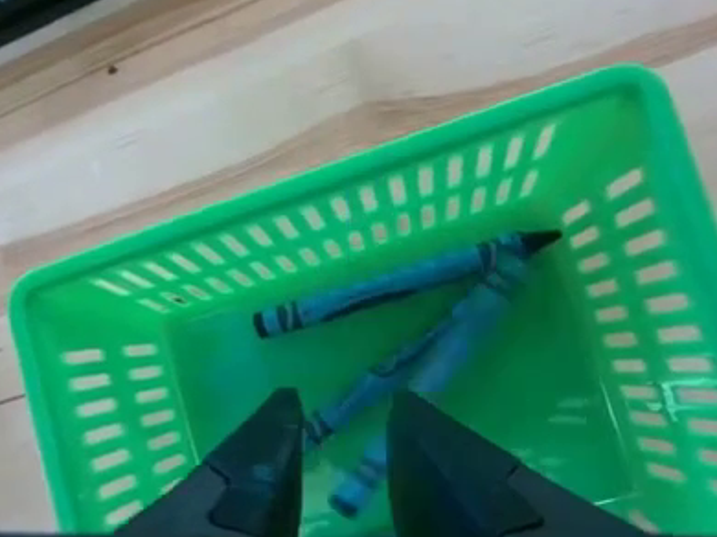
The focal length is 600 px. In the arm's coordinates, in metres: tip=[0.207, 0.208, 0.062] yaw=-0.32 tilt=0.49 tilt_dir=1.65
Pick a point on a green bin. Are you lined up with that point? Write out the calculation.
Green bin: pixel (622, 256)
Going straight down, the gripper lands at: (378, 402)
Error right in the image ≈ 0.062 m
Error up in the image ≈ 0.036 m
Image right, in the arm's axes = (cos(yaw), sin(yaw)) = (cos(-0.32), sin(-0.32)) = (0.949, -0.315)
Image up, in the arm's axes = (-sin(yaw), cos(yaw)) = (0.315, 0.949)
Move = error right * image right + error up * image up = 0.062 * (0.949, -0.315) + 0.036 * (0.315, 0.949) = (0.070, 0.015) m
New position = tip + move = (0.207, 0.208) + (0.070, 0.015) = (0.277, 0.223) m
Length of the move = sqrt(0.070^2 + 0.015^2) = 0.072 m
Lined up (within 0.02 m)? 0.072 >= 0.02, so no
